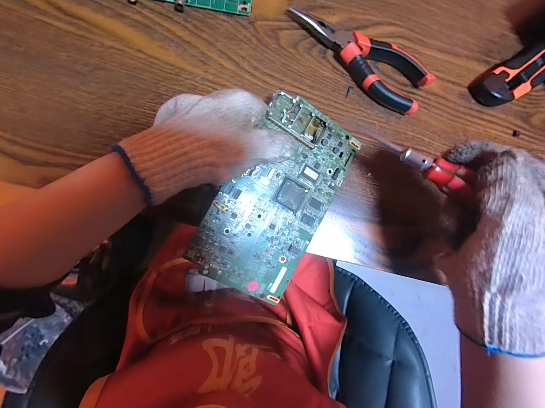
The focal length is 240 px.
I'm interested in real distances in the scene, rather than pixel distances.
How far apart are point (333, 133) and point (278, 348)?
306 millimetres

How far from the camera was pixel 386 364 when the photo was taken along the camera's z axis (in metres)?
0.458

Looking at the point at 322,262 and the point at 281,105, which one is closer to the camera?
the point at 281,105

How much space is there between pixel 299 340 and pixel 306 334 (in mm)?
24

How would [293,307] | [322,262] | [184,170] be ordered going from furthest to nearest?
[322,262]
[293,307]
[184,170]

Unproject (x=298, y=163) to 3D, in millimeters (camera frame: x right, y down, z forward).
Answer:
(25, -40, 232)

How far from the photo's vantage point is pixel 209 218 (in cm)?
21.1

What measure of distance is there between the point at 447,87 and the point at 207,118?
267mm

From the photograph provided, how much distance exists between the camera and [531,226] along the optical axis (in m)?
0.144

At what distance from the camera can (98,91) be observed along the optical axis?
0.727 ft

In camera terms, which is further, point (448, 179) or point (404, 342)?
point (404, 342)

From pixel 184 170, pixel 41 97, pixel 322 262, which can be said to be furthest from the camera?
pixel 322 262

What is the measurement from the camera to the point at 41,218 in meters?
0.149

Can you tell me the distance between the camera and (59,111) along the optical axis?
0.219m

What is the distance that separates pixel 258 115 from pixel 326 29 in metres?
0.125

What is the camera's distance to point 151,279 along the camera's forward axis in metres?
0.405

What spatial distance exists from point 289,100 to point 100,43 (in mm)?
184

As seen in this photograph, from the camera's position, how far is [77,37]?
0.221 m

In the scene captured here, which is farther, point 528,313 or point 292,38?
point 292,38

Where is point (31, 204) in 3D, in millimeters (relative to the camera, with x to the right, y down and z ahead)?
(-148, 0, 146)

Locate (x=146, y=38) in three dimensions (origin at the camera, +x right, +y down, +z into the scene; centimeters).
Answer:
(-12.0, -15.7, 22.6)

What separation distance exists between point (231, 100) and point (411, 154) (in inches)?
5.67

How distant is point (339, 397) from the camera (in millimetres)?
525
